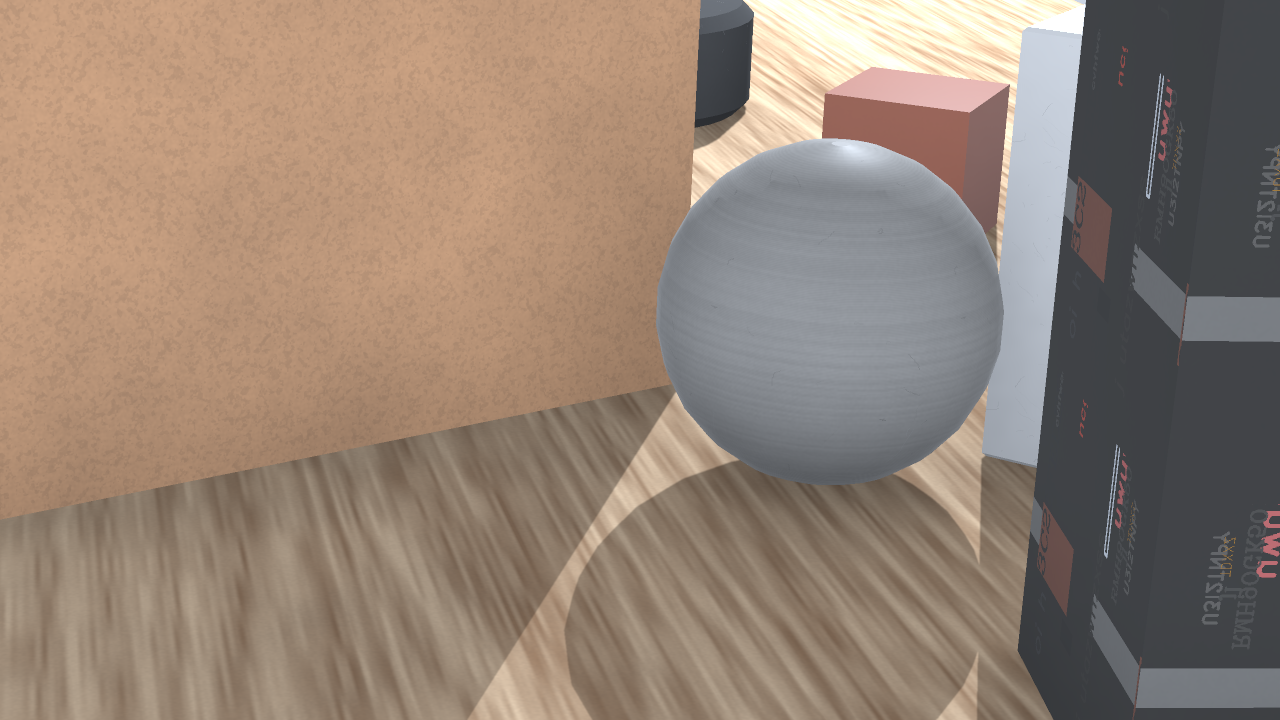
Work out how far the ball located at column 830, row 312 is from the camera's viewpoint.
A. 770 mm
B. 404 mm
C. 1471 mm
B
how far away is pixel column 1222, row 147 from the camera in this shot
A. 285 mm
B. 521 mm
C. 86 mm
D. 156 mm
A
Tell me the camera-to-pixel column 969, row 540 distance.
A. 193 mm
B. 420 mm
B
